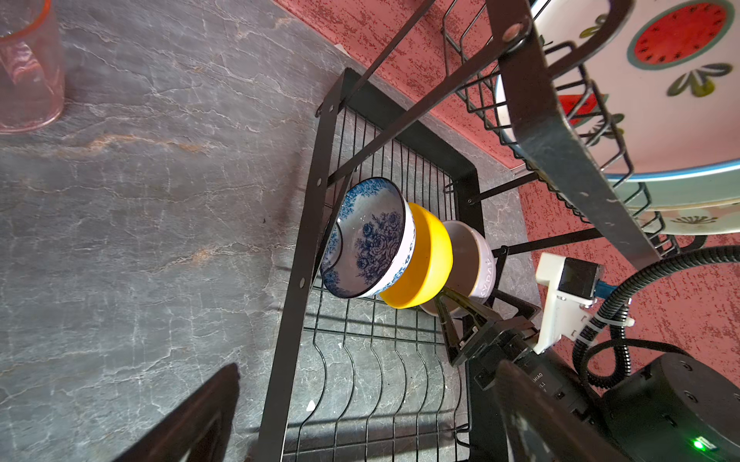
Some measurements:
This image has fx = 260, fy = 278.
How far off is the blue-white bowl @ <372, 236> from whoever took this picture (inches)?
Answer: 12.0
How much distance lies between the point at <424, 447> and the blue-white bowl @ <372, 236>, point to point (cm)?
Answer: 24.6
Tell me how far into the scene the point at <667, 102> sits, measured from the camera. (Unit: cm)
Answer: 14.4
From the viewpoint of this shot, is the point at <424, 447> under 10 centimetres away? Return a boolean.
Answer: false
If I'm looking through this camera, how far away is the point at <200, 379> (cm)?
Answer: 20.9
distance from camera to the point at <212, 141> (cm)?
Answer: 26.4
